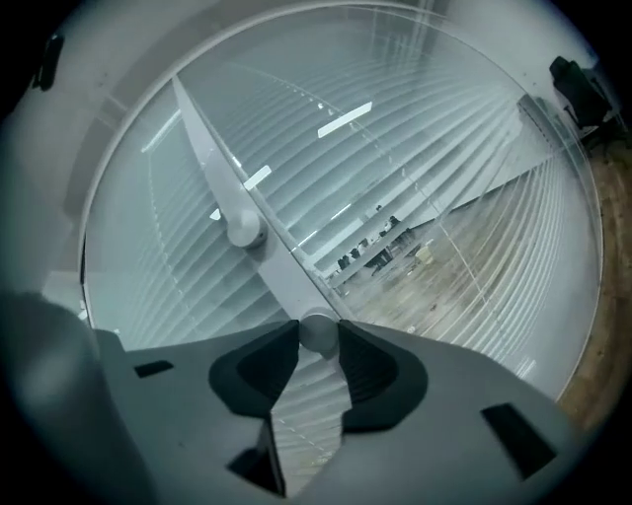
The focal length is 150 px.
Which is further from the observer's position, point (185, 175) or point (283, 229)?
point (185, 175)

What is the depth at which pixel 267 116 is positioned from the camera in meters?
0.17

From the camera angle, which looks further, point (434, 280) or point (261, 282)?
point (261, 282)

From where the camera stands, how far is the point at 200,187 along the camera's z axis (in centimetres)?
19.1

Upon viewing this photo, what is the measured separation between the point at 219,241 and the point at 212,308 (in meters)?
0.09

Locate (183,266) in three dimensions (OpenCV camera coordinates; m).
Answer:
(-0.208, 0.025, 0.186)

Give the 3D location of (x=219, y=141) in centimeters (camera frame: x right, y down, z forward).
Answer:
(-15.4, -17.3, 18.0)

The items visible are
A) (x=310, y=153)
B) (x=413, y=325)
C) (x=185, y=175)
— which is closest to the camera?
(x=413, y=325)

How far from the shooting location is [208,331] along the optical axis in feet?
0.56

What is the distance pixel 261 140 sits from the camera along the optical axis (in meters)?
0.17

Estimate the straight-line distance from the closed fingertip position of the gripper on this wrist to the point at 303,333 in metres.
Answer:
0.01

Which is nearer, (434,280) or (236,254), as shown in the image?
(434,280)

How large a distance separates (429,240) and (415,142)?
0.13 metres

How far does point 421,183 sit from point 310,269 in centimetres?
15.7

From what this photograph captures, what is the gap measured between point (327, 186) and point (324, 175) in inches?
0.61

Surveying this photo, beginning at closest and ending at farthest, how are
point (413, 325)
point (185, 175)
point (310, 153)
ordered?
1. point (413, 325)
2. point (310, 153)
3. point (185, 175)

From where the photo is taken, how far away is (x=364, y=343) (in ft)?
0.25

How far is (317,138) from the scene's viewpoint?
161 millimetres

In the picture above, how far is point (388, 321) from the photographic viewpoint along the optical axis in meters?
0.13

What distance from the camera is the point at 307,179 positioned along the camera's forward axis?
0.16 m

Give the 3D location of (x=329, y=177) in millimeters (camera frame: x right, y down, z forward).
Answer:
(14, -82, 156)

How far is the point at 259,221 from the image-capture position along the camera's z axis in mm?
108

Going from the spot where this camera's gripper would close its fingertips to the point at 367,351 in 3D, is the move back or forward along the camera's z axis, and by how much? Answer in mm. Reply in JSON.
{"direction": "back", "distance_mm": 34}

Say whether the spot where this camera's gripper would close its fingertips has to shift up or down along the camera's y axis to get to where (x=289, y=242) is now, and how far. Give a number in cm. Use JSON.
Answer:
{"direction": "up", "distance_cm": 6.2}

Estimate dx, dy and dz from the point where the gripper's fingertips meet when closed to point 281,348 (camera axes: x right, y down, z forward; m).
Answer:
(-0.015, 0.010, -0.022)

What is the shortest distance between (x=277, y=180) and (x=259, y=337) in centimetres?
16.0
